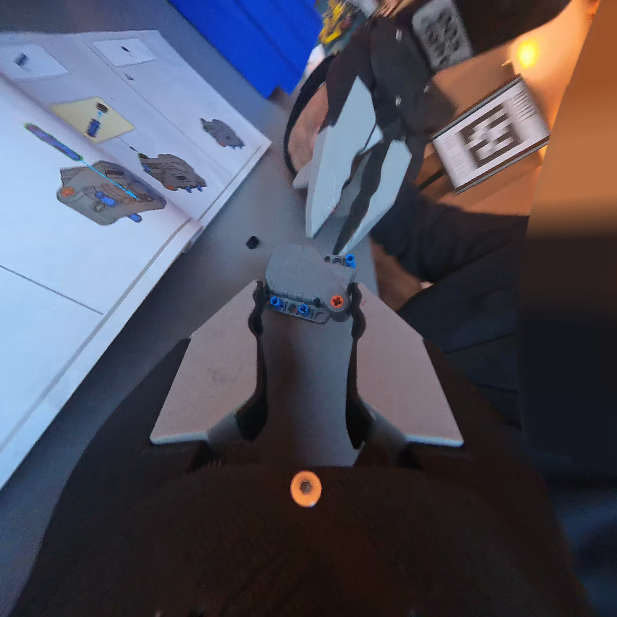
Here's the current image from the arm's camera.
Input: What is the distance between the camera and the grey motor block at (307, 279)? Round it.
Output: About 14cm
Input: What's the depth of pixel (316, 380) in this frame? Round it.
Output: About 19cm
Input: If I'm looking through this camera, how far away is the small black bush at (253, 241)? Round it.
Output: About 20cm
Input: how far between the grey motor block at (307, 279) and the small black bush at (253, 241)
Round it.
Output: About 8cm
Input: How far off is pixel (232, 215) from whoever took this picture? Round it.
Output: About 20cm
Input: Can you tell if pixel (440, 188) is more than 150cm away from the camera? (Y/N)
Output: Y
